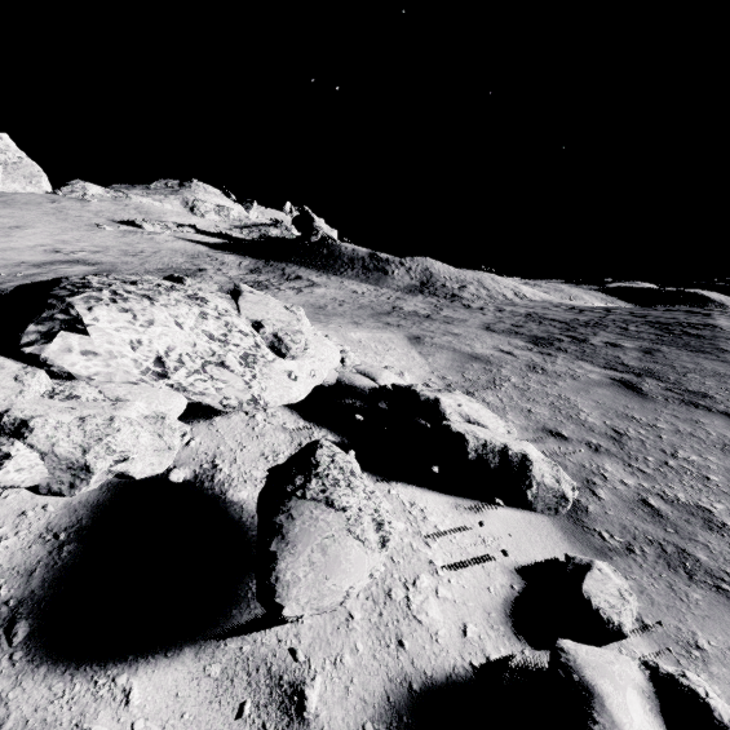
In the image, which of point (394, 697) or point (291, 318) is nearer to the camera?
point (394, 697)

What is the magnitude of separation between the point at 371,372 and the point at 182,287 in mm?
2021

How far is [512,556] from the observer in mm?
2736

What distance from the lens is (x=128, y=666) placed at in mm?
1694

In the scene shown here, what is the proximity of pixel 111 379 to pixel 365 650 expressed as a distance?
5.97 feet

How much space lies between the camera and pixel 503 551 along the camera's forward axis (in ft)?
8.22

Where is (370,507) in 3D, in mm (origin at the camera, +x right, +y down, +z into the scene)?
(34, 780, 2317)

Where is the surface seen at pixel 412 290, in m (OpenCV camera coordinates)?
(3.11, -4.86, 26.23)

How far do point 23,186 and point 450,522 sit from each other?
5152 centimetres

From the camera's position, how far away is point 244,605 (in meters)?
2.01

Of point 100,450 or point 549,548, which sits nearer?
point 100,450

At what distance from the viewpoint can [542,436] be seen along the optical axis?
15.7 ft

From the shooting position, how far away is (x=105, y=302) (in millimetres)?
2378

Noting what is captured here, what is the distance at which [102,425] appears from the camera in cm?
181

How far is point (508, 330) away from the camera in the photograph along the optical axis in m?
12.1

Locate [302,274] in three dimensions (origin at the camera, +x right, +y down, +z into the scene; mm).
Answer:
(-4177, -6234, 28147)

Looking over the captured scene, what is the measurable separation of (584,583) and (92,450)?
8.55ft

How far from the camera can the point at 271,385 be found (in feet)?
10.0

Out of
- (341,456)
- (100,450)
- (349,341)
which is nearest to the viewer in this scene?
(100,450)

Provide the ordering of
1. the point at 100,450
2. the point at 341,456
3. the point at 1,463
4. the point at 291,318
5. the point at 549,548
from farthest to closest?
the point at 291,318, the point at 549,548, the point at 341,456, the point at 100,450, the point at 1,463

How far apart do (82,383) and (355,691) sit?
189 cm

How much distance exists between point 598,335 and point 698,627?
10.9m

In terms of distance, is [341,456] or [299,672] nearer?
[299,672]
